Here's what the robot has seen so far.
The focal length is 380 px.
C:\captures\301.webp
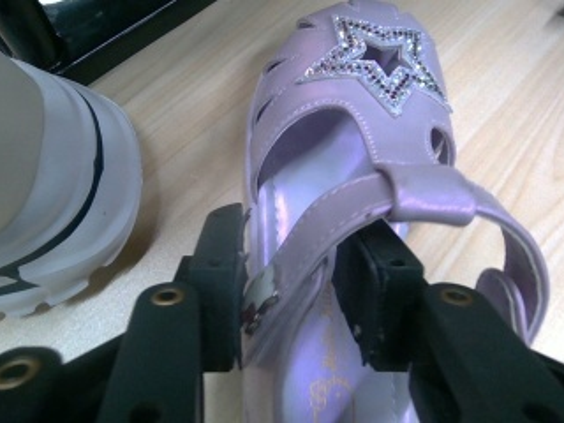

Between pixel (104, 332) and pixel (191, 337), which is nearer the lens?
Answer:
pixel (191, 337)
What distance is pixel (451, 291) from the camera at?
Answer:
0.076 m
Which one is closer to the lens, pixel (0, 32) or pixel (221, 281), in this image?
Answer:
pixel (221, 281)
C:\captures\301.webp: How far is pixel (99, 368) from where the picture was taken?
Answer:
0.062 m
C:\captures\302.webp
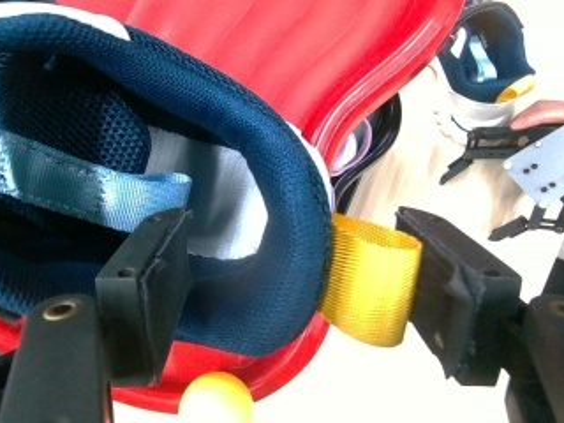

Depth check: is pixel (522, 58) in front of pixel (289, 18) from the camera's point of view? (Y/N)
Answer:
N
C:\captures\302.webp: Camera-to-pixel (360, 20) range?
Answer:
0.182 m
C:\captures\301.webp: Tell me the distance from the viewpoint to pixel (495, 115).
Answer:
0.182 m
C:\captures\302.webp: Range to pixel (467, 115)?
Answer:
0.457 m
